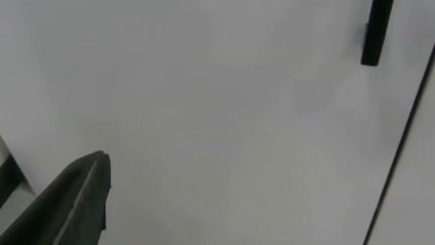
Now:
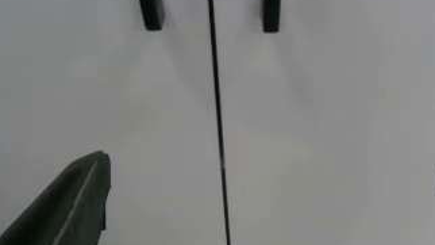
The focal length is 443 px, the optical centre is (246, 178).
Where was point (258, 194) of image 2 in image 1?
[402, 243]
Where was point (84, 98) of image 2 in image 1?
[265, 115]
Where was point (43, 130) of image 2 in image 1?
[214, 135]
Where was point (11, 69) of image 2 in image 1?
[207, 75]
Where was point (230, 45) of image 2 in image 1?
out of view
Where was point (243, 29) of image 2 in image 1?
out of view
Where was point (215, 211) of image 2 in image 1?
out of view
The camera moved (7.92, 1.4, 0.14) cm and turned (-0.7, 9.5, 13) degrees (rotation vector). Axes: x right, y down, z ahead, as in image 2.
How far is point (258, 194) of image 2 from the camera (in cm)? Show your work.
In image 1: (402, 243)
Lens distortion: small
Without the rotation = (402, 243) rotated by (0.7, -9.5, -13) degrees = (333, 208)
Parallax in x = 333 - 258 = 75 px
Pixels from centre = 333 - 246 = 87 px
Depth = (focal length * move right - pixels from centre * move ahead) / parallax = (443 * 7.92 - 87 * 0.14) / 75 = (3508.56 - 12.18) / 75 = 3496.38 / 75 = 46.6 cm
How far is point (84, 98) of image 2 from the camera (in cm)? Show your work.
In image 1: (265, 115)
Lens distortion: small
Without the rotation = (265, 115) rotated by (0.7, -9.5, -13) degrees = (176, 115)
Parallax in x = 176 - 84 = 92 px
Pixels from centre = 176 - 246 = -70 px
Depth = (focal length * move right - pixels from centre * move ahead) / parallax = (443 * 7.92 - (-70) * 0.14) / 92 = (3508.56 - (-9.8)) / 92 = 3518.36 / 92 = 38.2 cm
